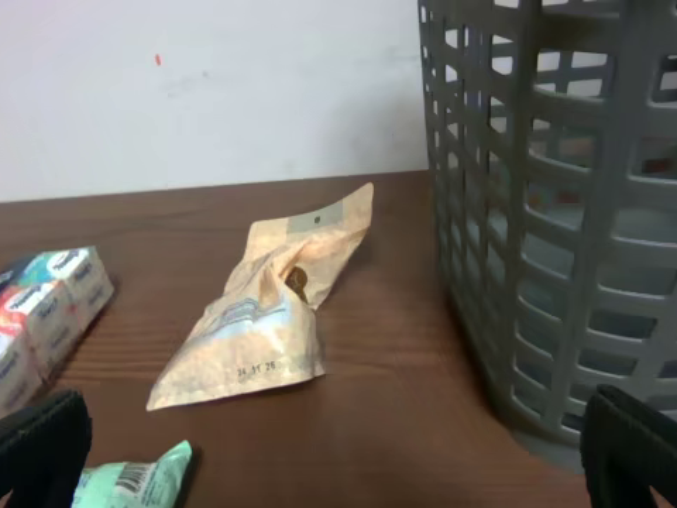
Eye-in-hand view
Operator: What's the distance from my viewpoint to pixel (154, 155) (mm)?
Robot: 609
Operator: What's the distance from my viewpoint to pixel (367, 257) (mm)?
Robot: 459
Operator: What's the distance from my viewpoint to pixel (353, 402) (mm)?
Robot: 308
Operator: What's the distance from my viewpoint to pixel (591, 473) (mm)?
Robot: 90
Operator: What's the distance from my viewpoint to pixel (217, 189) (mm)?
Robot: 623
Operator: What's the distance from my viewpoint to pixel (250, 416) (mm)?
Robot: 301
